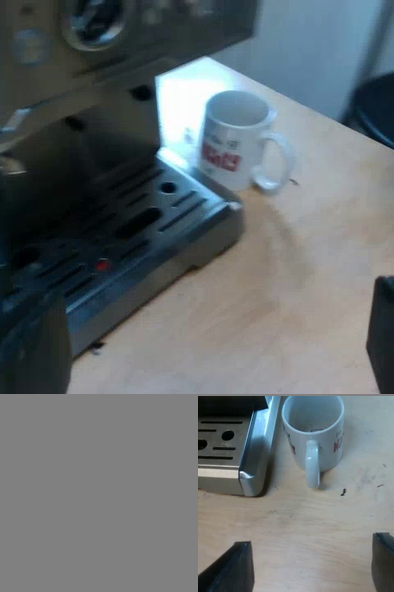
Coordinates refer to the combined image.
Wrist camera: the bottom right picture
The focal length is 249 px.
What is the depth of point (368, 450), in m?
0.403
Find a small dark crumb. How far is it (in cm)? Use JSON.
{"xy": [343, 492], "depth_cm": 37.5}
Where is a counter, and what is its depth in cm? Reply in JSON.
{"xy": [295, 518], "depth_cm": 36.3}
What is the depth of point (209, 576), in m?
0.084
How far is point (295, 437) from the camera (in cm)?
32.5
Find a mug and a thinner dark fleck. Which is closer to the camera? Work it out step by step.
Mug: at (312, 435), depth ≈ 31.1 cm
Thinner dark fleck: at (380, 485), depth ≈ 37.5 cm
Comparison: 31.1 < 37.5
Answer: mug
